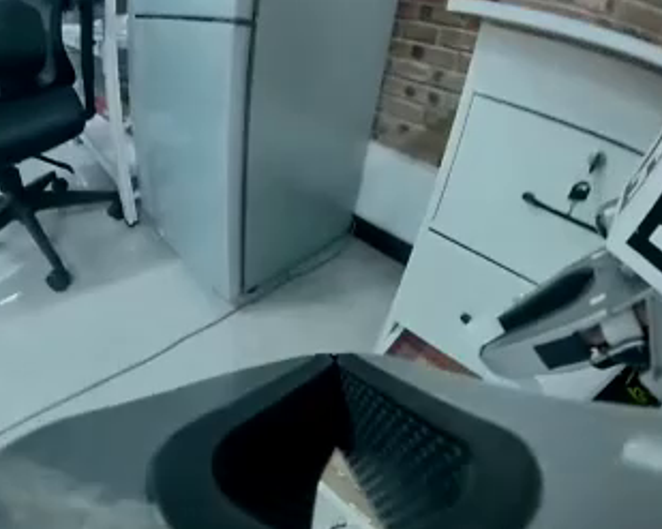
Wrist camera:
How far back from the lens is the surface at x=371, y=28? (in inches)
26.4 in
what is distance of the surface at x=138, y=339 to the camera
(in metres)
0.713 m
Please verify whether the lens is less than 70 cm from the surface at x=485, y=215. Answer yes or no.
yes
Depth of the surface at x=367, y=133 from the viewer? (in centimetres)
93.3 cm
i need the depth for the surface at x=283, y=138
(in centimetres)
65.5 cm
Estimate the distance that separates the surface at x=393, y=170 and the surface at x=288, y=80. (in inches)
20.2 in
